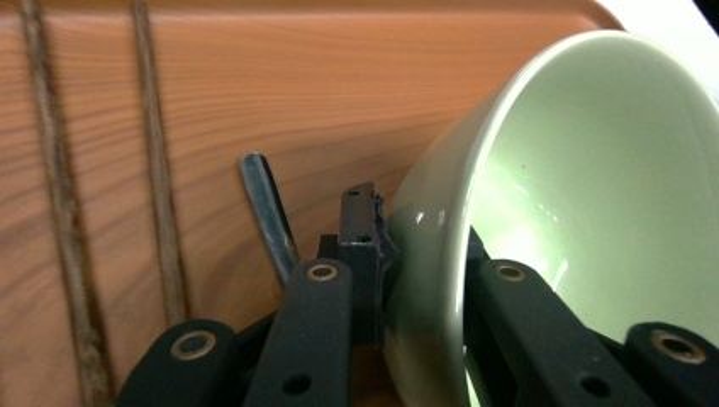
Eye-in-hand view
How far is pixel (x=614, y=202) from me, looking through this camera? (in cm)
12.2 centimetres
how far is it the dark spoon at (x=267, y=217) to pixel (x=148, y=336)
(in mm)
48 millimetres
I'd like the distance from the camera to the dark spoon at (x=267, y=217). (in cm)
12.3 centimetres
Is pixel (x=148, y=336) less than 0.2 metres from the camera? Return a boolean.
True
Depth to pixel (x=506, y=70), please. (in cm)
20.8 centimetres
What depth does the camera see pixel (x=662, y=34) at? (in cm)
32.6 centimetres
